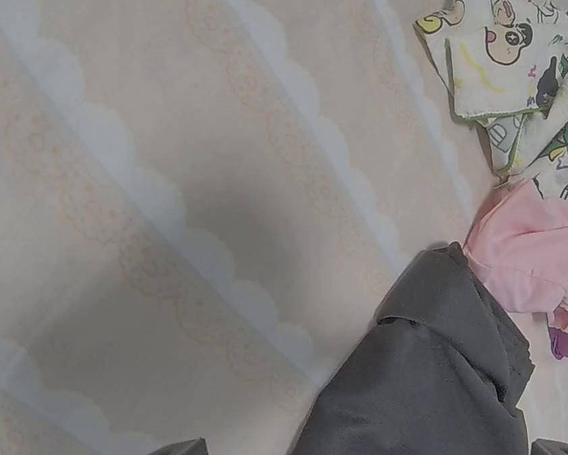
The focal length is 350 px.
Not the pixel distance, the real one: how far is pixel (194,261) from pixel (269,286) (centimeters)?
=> 3.4 centimeters
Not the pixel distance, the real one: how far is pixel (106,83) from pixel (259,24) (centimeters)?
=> 6.6 centimeters
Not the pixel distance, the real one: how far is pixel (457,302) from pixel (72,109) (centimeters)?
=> 19.1 centimeters
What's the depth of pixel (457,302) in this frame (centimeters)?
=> 16.9 centimeters
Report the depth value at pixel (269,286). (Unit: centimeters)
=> 15.0 centimeters
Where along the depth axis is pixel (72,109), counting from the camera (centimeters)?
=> 11.1 centimeters
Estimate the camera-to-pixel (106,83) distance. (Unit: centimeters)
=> 11.6 centimeters
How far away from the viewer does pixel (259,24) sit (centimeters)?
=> 14.3 centimeters
